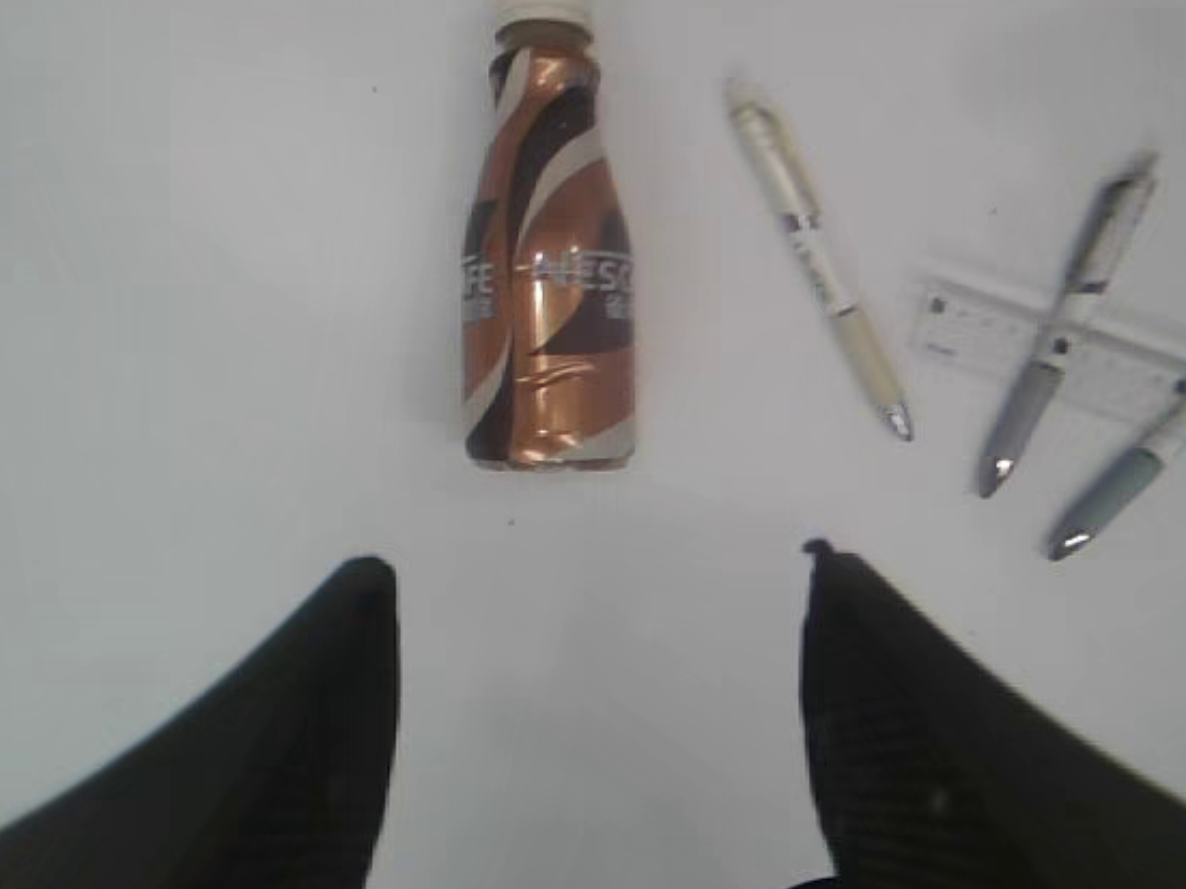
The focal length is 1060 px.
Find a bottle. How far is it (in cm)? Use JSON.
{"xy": [547, 246], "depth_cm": 32.9}
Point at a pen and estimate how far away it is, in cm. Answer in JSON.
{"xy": [767, 140], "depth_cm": 38.5}
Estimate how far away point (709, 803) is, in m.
0.39
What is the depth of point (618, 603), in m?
0.39
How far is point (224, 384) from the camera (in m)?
0.37
